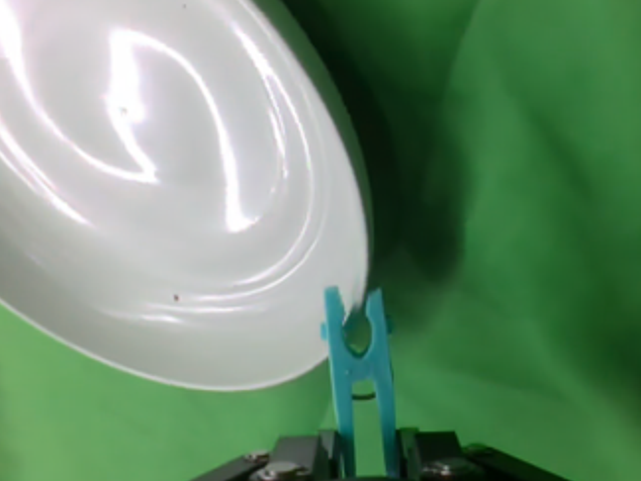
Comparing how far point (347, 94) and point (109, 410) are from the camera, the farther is point (109, 410).
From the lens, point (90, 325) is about 30.3cm away.
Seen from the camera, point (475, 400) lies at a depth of 29.5cm.
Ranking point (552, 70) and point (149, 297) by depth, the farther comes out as point (149, 297).
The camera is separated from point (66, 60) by 25.5cm.
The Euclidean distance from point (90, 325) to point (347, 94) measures 12.6cm.
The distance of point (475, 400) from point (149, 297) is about 11.3cm.
